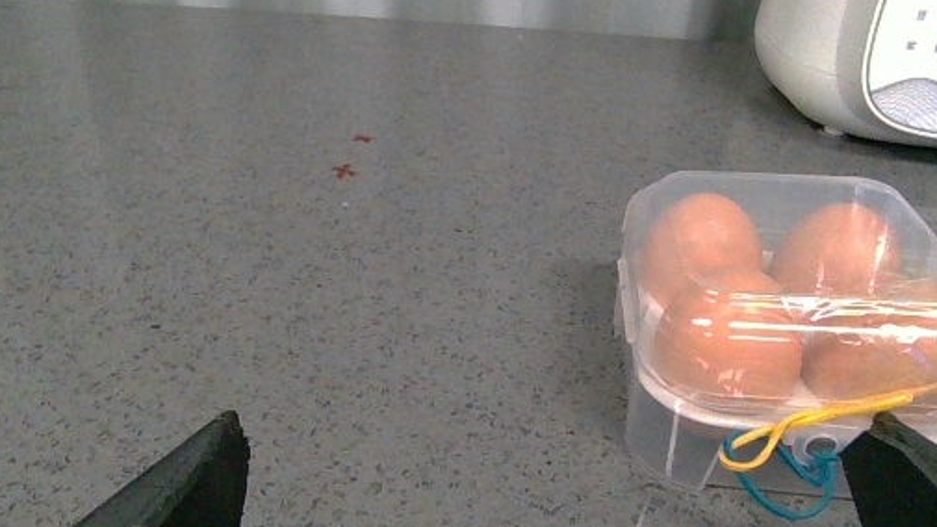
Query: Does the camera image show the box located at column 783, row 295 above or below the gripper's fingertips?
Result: above
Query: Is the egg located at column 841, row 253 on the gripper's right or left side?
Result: right
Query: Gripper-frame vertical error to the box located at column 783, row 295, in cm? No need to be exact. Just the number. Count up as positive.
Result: -4
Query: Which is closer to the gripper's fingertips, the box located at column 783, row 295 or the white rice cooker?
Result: box
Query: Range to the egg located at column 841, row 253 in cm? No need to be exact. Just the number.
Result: 25
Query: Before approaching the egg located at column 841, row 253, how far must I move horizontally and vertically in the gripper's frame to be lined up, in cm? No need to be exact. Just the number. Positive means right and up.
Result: (11, -4)
